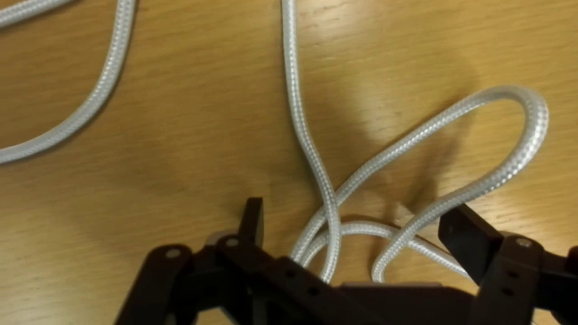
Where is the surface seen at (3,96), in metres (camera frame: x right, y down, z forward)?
(-0.130, -0.031, 0.150)

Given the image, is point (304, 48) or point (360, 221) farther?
point (360, 221)

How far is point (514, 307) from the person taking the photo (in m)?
0.078

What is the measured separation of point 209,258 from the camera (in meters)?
0.113

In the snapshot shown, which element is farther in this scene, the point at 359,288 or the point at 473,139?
the point at 473,139

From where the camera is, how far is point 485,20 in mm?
144

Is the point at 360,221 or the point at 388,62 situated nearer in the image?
the point at 388,62

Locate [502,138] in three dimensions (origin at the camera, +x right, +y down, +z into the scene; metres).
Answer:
(0.103, -0.012, 0.161)

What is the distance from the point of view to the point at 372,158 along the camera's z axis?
0.530ft

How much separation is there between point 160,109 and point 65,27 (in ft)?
0.166

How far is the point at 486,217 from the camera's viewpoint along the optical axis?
0.571 ft

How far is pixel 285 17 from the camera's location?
0.459ft

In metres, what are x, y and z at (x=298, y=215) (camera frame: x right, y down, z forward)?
(0.004, 0.026, 0.171)

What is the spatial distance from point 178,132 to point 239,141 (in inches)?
1.13

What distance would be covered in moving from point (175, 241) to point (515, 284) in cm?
14.8

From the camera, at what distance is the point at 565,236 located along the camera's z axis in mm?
177

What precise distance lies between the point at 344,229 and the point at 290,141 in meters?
0.054

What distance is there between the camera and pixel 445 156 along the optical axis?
163 mm

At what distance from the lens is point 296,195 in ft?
0.550

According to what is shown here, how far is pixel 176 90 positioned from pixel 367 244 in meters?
0.124

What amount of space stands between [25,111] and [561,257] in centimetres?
22.6
